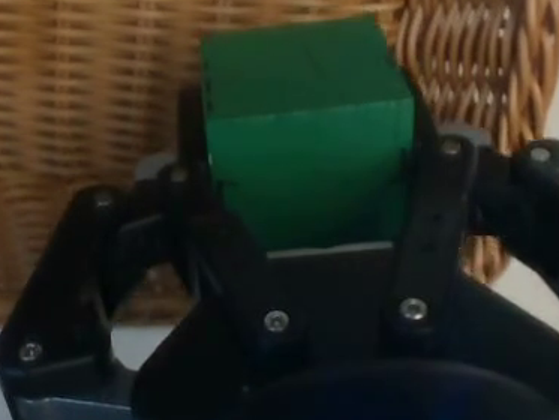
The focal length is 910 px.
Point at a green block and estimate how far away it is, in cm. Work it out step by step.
Pixel: (309, 147)
Opposite edges: (209, 146), (412, 124)
Span in the image = √((412 - 209)² + (146 - 124)²) = 204 px
Physical span ≈ 4.0 cm
Distance from the camera = focal length × physical span / span in the image = 910 × 4.0 / 204 = 17.8 cm
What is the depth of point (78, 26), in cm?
29.5
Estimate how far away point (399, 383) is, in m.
0.119
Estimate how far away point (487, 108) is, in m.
0.286
